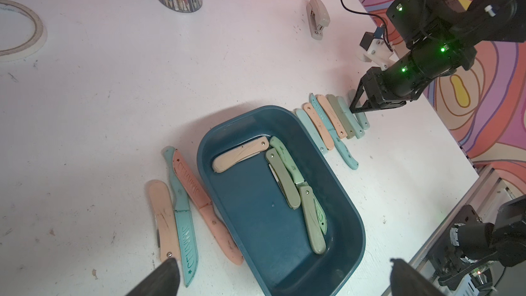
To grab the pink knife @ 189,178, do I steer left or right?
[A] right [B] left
B
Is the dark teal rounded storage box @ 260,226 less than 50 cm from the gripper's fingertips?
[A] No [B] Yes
B
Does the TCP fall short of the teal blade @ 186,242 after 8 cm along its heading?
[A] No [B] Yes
B
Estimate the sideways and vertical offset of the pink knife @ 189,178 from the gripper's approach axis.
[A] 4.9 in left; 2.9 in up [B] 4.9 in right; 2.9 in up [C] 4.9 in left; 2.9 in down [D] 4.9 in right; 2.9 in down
C
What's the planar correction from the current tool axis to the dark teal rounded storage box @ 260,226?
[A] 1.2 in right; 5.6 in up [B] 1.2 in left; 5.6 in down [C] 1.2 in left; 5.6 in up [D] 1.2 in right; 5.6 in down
B
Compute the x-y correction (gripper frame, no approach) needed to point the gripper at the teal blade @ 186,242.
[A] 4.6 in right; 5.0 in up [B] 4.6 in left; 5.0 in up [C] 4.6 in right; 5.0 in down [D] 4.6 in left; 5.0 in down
D
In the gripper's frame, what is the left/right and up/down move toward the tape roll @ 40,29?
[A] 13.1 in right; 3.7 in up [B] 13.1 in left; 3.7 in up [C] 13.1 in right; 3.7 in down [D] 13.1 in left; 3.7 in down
B
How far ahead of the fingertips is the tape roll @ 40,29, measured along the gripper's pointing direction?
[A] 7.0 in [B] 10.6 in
B
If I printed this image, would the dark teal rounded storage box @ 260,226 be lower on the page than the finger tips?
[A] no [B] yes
A
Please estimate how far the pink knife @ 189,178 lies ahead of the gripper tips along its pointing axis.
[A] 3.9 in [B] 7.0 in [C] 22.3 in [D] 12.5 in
B
